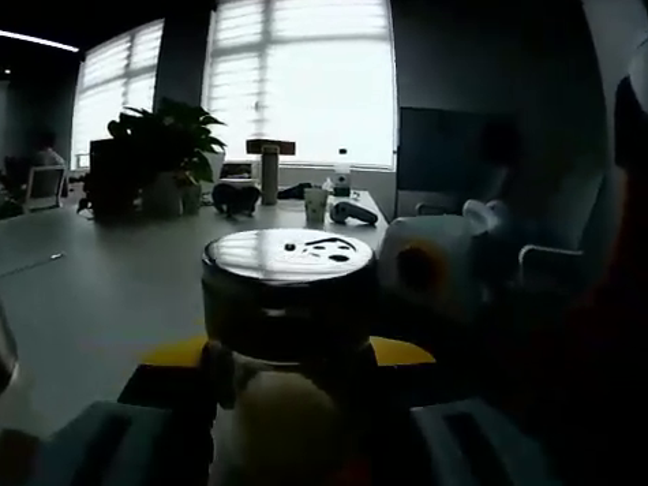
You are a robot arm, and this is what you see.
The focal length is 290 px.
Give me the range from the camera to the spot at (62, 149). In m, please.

2.60

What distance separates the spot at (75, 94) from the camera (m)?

2.39

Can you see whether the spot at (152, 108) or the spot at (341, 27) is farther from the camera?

spot at (152, 108)

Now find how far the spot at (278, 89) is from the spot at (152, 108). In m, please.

1.38

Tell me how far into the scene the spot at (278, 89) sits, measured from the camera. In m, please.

2.21

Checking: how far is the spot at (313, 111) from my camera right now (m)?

2.23

